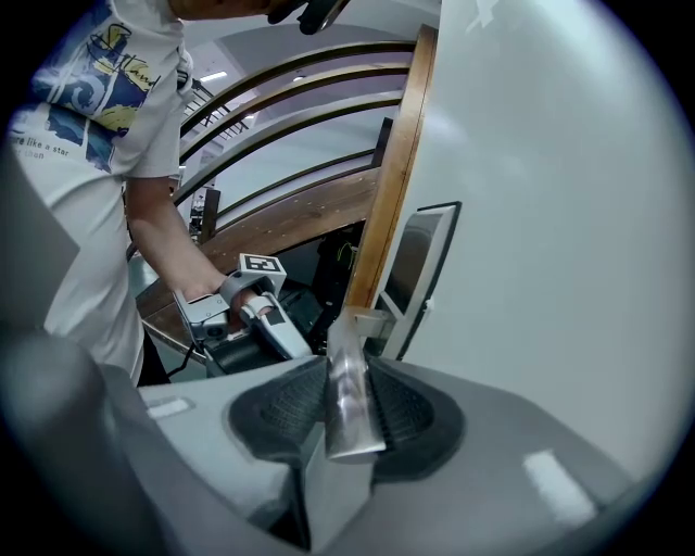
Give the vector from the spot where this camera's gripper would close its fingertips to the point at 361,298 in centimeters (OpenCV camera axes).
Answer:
(5.3, 2.6, 49.2)

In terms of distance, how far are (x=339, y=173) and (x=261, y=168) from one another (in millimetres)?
1068

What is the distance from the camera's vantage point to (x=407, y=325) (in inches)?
5.40

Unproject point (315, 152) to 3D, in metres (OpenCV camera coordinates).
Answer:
(-0.420, -1.576, 1.779)

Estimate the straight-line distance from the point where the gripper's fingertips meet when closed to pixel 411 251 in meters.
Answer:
0.110

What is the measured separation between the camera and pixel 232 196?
1.890m

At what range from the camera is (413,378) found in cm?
7.6

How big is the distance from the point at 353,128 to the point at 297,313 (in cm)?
230.6

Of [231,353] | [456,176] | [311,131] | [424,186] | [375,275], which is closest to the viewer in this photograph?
[456,176]

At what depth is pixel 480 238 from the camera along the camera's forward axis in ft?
0.304

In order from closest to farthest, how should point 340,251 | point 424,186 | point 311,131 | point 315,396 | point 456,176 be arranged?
1. point 315,396
2. point 456,176
3. point 424,186
4. point 340,251
5. point 311,131

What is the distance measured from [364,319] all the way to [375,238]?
1.432ft

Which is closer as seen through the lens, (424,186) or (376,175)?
(424,186)

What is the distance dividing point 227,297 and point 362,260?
44.5cm

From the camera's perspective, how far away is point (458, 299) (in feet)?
0.343

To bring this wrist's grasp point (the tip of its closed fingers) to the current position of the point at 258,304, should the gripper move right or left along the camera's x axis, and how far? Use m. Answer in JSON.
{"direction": "left", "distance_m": 0.102}

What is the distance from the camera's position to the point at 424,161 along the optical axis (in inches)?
7.51

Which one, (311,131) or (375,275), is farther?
(311,131)

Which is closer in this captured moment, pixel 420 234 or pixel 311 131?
pixel 420 234

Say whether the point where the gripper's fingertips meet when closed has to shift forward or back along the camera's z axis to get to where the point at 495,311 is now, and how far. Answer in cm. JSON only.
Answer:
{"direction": "back", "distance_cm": 3.4}

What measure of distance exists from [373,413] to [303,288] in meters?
0.913

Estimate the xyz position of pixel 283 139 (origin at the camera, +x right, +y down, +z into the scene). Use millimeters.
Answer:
(-849, -1804, 1709)

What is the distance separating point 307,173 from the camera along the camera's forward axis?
178.9cm

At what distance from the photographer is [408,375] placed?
0.261ft

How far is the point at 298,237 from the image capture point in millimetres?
665

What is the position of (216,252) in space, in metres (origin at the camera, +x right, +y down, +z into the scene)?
(-0.631, -0.115, 0.659)

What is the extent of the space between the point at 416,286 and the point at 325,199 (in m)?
0.605
